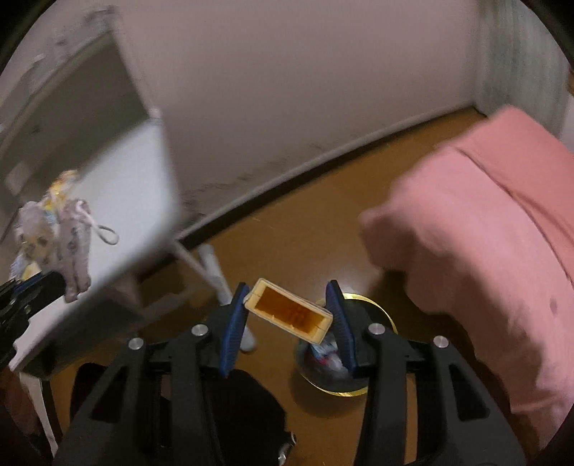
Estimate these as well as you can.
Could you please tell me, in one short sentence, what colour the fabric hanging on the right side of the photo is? The fabric on the right is pink.
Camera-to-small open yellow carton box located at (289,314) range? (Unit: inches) 3.6 inches.
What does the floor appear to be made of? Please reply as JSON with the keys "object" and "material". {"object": "floor", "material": "wood or a wood-look covering"}
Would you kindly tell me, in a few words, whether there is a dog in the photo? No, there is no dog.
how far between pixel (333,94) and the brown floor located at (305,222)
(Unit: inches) 23.2 inches.
